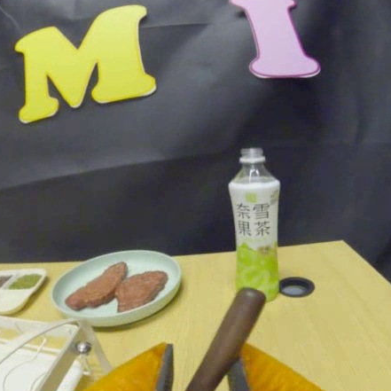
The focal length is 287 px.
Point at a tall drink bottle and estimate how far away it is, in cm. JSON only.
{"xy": [255, 230], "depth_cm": 31.4}
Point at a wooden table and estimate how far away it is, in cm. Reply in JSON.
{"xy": [296, 286], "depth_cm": 36.5}
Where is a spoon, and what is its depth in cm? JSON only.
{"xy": [221, 345], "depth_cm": 11.8}
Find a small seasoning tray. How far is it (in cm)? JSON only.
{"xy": [4, 289], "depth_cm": 41.9}
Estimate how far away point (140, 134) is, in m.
0.56
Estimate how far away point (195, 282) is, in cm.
42.5
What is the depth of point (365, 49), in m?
0.46
